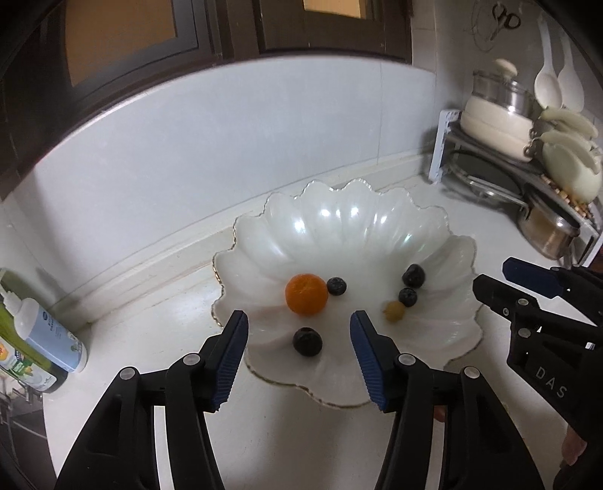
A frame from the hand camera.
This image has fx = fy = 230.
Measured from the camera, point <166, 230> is 10.8 inches away.
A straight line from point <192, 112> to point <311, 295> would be 9.4 inches long.
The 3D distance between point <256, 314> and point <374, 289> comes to 5.4 inches.
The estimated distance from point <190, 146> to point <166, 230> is 4.6 inches.
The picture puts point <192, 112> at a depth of 7.9 inches.
